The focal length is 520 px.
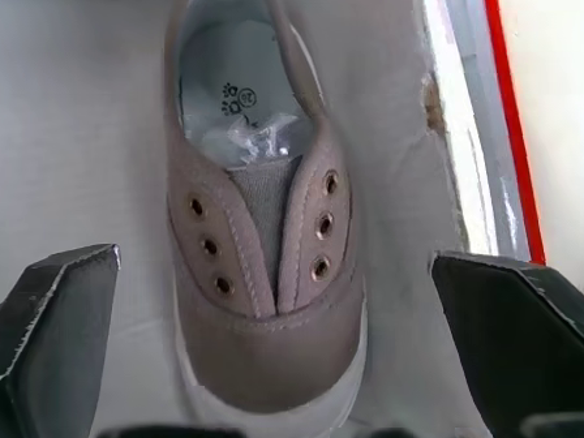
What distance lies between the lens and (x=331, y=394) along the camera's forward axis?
166mm

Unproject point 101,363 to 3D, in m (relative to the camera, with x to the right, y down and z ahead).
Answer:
(-0.033, 0.025, 0.086)

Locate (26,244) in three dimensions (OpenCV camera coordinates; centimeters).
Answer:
(-8.9, 0.8, 16.4)

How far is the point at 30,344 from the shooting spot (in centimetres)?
6.0

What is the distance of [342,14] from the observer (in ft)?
0.572

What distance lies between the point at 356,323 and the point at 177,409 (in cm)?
6.9

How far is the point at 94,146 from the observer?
18.1cm

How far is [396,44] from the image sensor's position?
0.160 metres

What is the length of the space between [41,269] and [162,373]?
11.2 cm

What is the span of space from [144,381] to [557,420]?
146mm

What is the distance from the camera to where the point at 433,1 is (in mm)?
152

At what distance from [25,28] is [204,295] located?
0.113 metres

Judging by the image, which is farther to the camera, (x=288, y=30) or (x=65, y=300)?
(x=288, y=30)

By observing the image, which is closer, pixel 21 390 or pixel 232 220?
pixel 21 390

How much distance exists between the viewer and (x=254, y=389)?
155 mm

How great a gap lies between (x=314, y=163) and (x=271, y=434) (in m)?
0.087

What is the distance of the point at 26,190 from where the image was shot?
0.167m

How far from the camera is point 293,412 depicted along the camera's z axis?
0.161m

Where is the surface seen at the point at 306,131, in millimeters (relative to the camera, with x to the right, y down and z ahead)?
(4, -26, 154)
